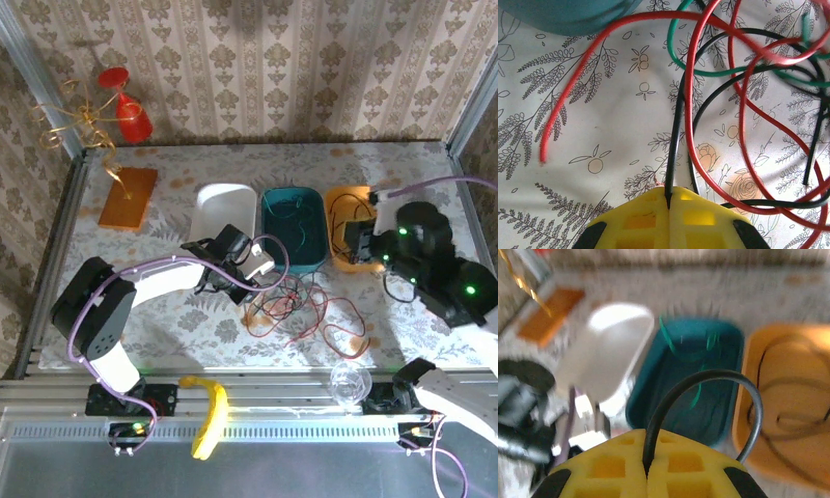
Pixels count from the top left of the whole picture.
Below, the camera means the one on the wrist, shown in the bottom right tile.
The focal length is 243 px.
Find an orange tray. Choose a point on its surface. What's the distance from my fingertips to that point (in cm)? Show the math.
Where the fingertips would meet: pixel (646, 441), depth ≈ 9.3 cm
Orange tray: pixel (803, 380), depth ≈ 40.0 cm
Forward = object depth - fingertip depth = 40.0 - 9.3 = 30.7 cm
Right of the fingertips ≈ 26.6 cm
Down from the fingertips ≈ 1.7 cm
Straight-line distance = sqrt(forward^2 + right^2 + down^2) = sqrt(30.7^2 + 26.6^2 + 1.7^2) = 40.7 cm
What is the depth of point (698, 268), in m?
0.65
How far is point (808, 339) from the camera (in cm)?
39.8
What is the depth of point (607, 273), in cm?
77.2
